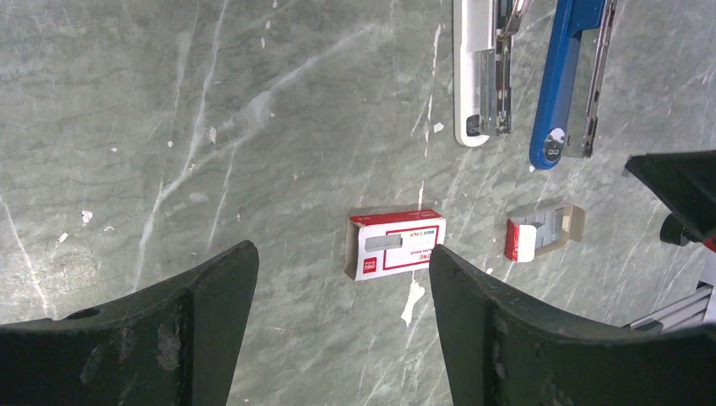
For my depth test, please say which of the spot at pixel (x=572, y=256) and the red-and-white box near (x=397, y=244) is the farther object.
spot at pixel (x=572, y=256)
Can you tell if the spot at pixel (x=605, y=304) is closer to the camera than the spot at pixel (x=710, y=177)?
No.
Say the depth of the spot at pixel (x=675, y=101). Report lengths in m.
0.401
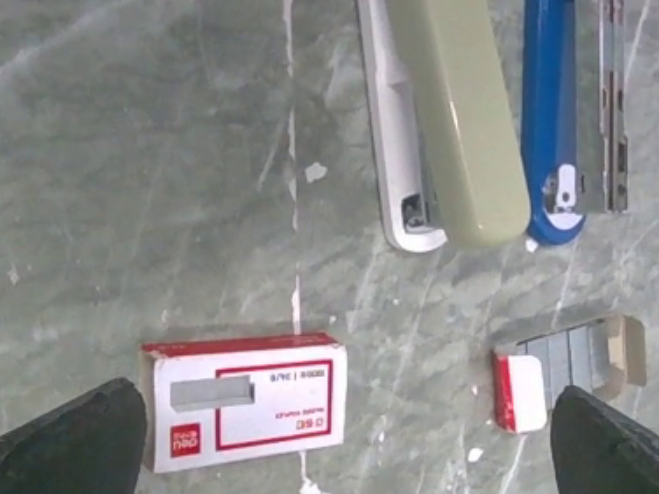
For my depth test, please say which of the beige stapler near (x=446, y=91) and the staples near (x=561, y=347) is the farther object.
staples
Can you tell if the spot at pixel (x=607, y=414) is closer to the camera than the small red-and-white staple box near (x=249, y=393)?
Yes.
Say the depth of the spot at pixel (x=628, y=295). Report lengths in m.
0.367
